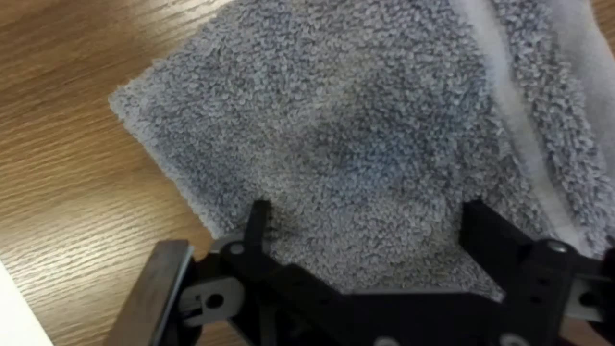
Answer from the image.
direct distance the towel at (x=327, y=119)–pixel (x=234, y=156) (cm): 4.6
sensor-to-towel at (x=327, y=119) distance (cm): 15.0
pixel (x=251, y=204) depth estimate (cm): 16.4
camera depth of pixel (x=234, y=156) (cm): 16.2
measured depth of pixel (x=568, y=163) (cm): 14.6
